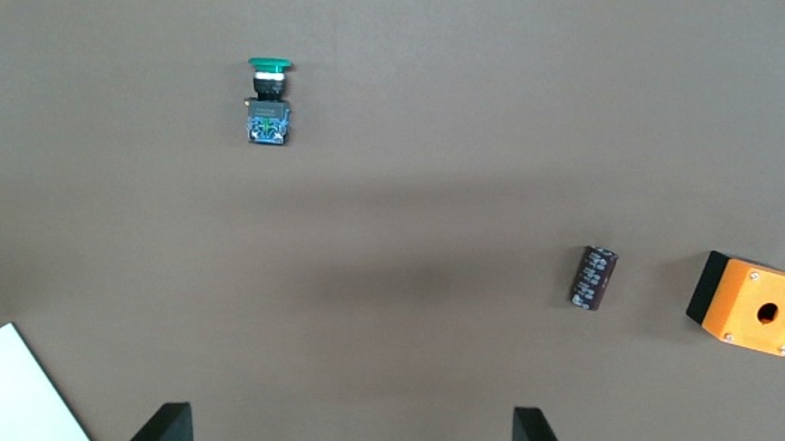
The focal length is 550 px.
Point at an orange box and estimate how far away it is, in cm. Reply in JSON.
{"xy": [751, 305], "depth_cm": 52.0}
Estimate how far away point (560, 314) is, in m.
0.587
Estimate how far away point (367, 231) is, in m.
0.563
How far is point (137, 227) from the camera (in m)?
0.560
